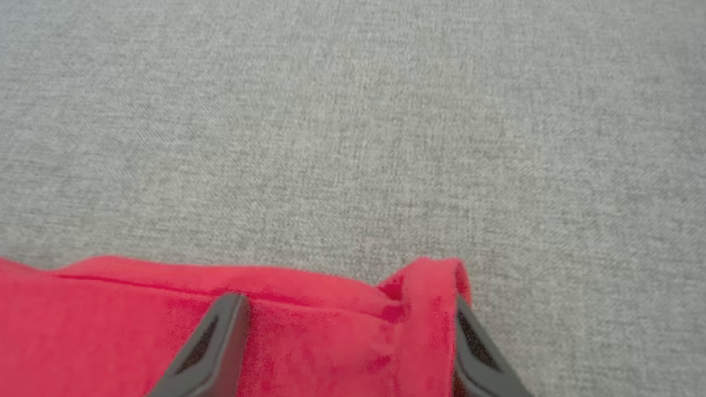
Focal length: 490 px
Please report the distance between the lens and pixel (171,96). About 15.6 cm.
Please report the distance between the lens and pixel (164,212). About 12.7 cm.
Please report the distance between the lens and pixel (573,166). About 13.1 cm.
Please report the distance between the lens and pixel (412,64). About 16.0 cm.
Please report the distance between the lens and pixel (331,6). About 18.5 cm.
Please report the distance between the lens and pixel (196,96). About 15.6 cm.
